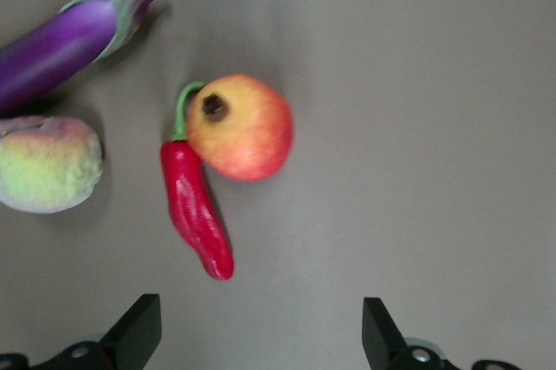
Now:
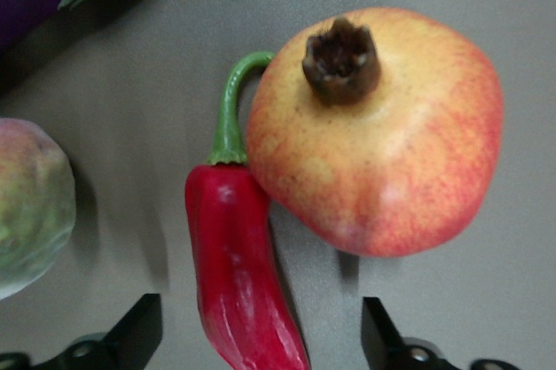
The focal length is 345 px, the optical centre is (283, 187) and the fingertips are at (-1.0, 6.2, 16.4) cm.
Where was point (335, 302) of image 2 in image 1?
[237, 202]
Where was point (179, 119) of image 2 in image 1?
[156, 115]
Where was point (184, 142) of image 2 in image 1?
[159, 129]
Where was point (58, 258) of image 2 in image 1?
[96, 187]
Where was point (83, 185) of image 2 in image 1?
[106, 150]
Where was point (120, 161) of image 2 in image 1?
[126, 139]
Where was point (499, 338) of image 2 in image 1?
[317, 212]
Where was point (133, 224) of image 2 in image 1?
[133, 170]
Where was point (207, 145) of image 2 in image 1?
[171, 130]
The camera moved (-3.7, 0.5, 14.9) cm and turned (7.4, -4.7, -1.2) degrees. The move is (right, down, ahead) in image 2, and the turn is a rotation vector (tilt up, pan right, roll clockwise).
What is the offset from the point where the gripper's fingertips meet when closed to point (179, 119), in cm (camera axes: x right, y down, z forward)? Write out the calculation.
Same point in image 1: (156, 115)
Lens distortion: small
Without the rotation = (156, 115) rotated by (-7.4, 4.7, 1.2) degrees = (190, 160)
Shift in y = 160 - 119 = 41 px
Pixels from centre = 160 - 187 = -27 px
Depth = (focal length * move down - pixels from centre * move ahead) / shift = (345 * 0.5 - (-27) * 14.9) / 41 = (172.5 - (-402.3)) / 41 = 574.8 / 41 = 14.0 cm
Right of the camera = (x - centre x) * depth / focal length = (179 - 283) * 14.0 / 345 = -4.2 cm
Down from the camera = (y - centre y) * depth / focal length = (119 - 187) * 14.0 / 345 = -2.8 cm
From the fingertips = (right, down, depth) - fingertips = (-4.2, -2.8, 14.0) - (-1.0, 6.2, 16.4) = (-3.2, -9.0, -2.4) cm
Between the fingers? no
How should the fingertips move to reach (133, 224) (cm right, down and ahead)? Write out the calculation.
Same point in image 1: (133, 170)
Lens distortion: small
Without the rotation = (133, 170) rotated by (-7.4, 4.7, 1.2) degrees = (165, 212)
Shift in x = 165 - 133 = 32 px
Pixels from centre = 165 - 283 = -118 px
Depth = (focal length * move right - pixels from centre * move ahead) / shift = (345 * (-3.7) - (-118) * 14.9) / 32 = (-1276.5 - (-1758.2)) / 32 = 481.7 / 32 = 15.1 cm
Right of the camera = (x - centre x) * depth / focal length = (133 - 283) * 15.1 / 345 = -6.6 cm
Down from the camera = (y - centre y) * depth / focal length = (224 - 187) * 15.1 / 345 = 1.6 cm
From the fingertips = (right, down, depth) - fingertips = (-6.6, 1.6, 15.1) - (-1.0, 6.2, 16.4) = (-5.6, -4.6, -1.3) cm
Between the fingers? no
